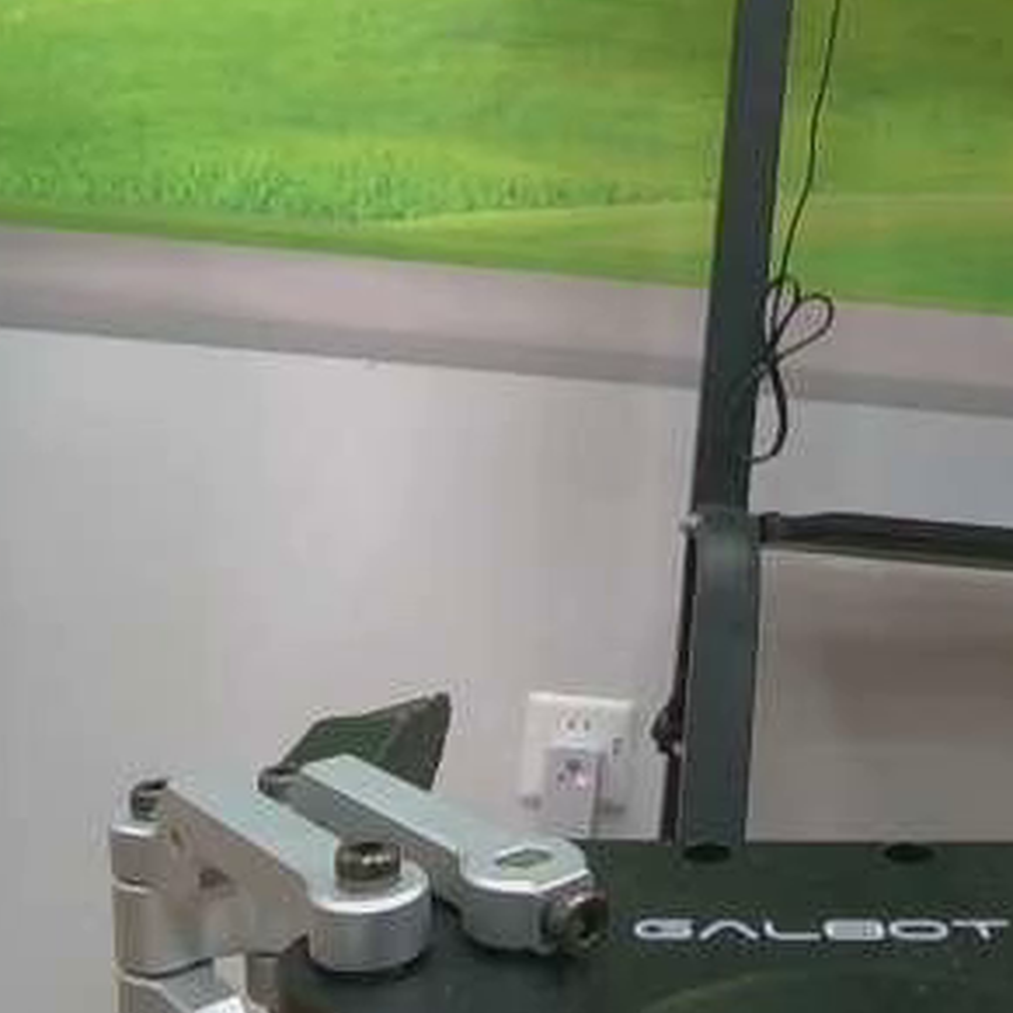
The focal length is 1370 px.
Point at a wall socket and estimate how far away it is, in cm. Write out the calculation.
Pixel: (558, 722)
Edge pixels: (524, 746), (628, 755)
Apparent size = √((628 − 524)² + (755 − 746)²) = 104 px
Actual size ≈ 8.2 cm
Distance from the camera = focal length × actual size / apparent size = 1370 × 8.2 / 104 = 108.0 cm
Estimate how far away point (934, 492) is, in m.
1.12
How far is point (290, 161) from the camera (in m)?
1.11
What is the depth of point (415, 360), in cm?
110.3
